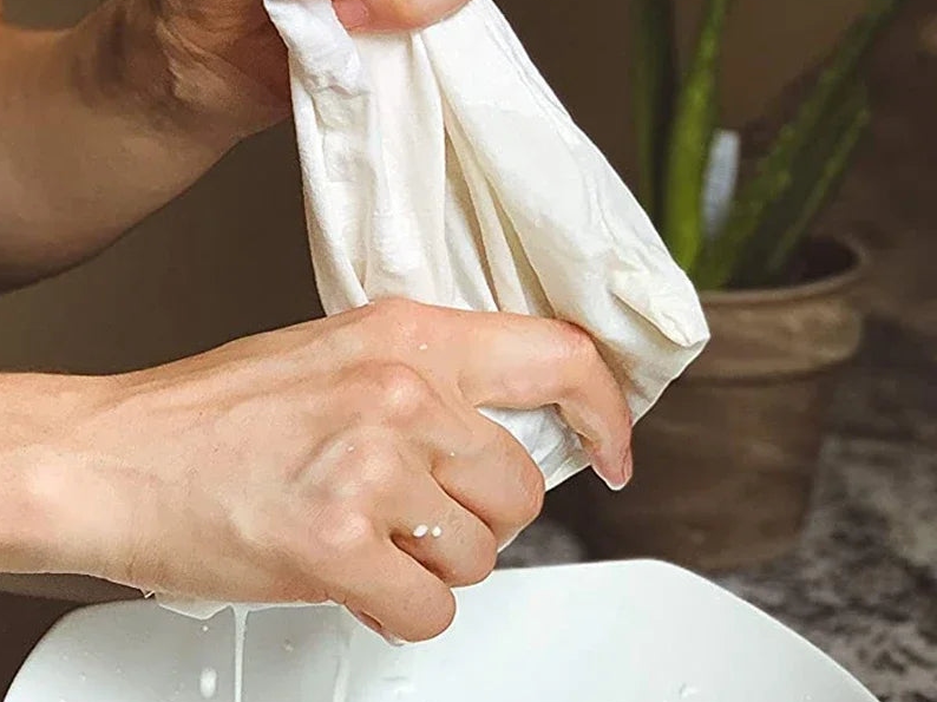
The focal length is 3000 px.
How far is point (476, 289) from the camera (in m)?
0.990
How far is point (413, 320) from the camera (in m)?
0.930
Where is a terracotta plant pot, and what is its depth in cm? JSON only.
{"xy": [738, 427], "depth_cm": 138.0}
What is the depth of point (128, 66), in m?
1.094
